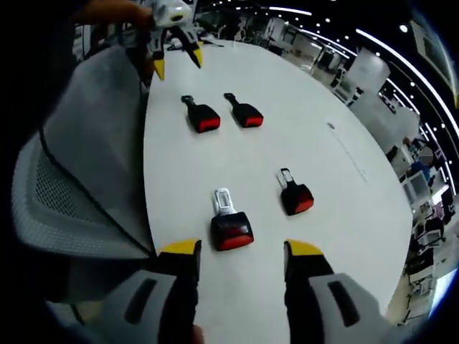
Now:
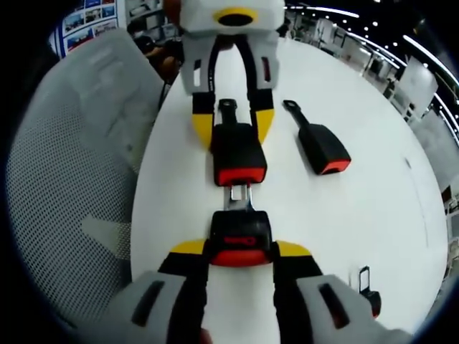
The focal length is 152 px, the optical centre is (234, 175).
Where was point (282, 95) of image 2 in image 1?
[223, 90]
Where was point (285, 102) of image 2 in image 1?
[225, 94]
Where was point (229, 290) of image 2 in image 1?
[204, 179]
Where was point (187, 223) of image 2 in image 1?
[177, 152]
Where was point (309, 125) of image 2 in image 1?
[239, 105]
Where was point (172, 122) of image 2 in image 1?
[158, 109]
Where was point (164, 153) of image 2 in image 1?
[157, 124]
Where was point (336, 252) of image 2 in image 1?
[261, 162]
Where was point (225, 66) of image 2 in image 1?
[184, 72]
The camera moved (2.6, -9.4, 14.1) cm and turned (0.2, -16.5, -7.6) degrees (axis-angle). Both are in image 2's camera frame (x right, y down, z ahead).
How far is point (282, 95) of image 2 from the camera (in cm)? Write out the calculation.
Same point in image 1: (223, 90)
Lens distortion: too large to triangulate
Estimated depth ≈ 25.8 cm
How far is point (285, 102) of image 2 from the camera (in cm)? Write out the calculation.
Same point in image 1: (225, 94)
Lens distortion: too large to triangulate
Estimated depth ≈ 23.7 cm
